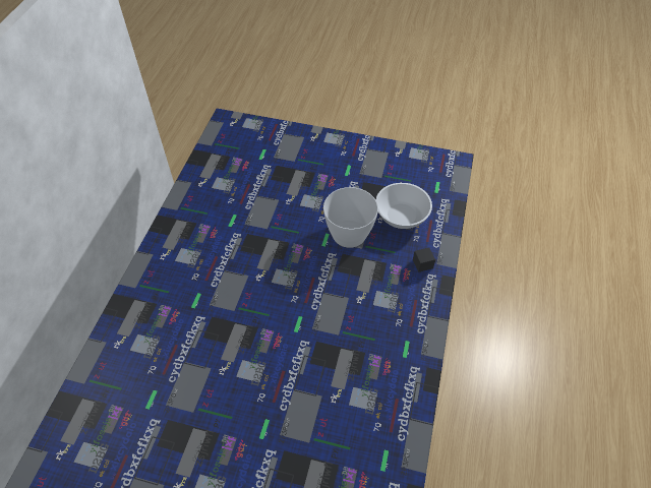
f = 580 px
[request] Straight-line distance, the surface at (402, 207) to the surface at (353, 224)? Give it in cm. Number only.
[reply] 10
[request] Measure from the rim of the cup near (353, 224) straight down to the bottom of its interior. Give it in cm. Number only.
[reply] 7
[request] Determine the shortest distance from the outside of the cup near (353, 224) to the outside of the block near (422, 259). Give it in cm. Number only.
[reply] 8
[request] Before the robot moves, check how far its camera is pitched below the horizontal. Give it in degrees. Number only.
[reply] 54
